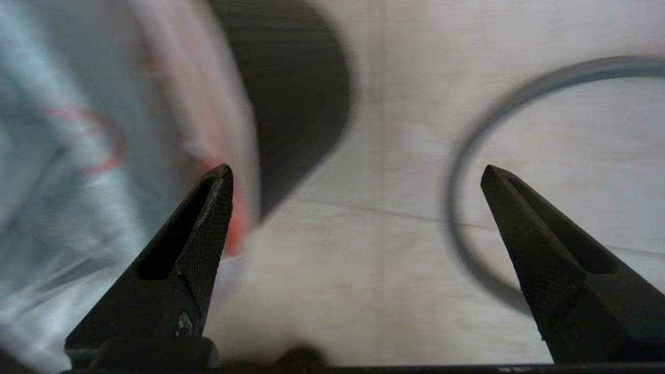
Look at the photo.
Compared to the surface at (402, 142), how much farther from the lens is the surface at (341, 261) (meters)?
Approx. 0.10 m.
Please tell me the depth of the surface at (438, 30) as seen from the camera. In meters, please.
Approx. 0.28 m.
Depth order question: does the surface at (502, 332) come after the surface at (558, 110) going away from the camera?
Yes.
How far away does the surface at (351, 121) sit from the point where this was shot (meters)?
Approx. 0.35 m.
